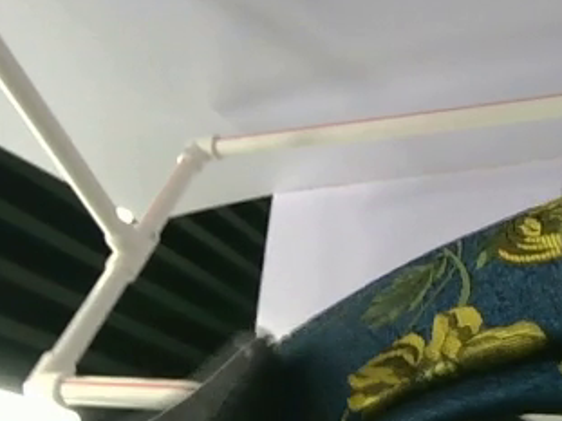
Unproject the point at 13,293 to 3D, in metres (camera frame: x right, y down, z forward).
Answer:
(-0.670, 0.213, 1.872)

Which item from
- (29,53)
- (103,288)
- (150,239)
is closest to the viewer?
(103,288)

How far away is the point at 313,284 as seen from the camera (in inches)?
39.84

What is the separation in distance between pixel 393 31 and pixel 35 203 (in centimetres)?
142.2

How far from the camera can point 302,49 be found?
78.7 centimetres

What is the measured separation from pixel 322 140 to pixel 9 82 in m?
0.333

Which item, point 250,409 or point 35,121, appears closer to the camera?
point 250,409

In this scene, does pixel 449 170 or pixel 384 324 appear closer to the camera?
pixel 384 324

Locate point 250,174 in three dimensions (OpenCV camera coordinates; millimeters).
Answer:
(-41, -50, 1034)

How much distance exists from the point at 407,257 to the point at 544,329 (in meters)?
0.876

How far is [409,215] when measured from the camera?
97.4cm

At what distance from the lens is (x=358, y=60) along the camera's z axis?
79.0 centimetres

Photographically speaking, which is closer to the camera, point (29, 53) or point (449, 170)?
point (29, 53)

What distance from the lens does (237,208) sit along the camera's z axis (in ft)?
8.607

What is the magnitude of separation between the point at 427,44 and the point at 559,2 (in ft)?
0.461

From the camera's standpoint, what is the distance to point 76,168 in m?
0.745

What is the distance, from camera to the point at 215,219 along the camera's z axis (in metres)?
2.523

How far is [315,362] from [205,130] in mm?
861

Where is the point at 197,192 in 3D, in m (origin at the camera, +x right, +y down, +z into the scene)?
(-0.124, -0.026, 1.110)

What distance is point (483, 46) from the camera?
743mm

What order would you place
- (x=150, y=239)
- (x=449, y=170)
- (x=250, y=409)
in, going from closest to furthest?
(x=250, y=409) → (x=150, y=239) → (x=449, y=170)

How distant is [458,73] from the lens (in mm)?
787

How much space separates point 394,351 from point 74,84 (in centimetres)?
86.4
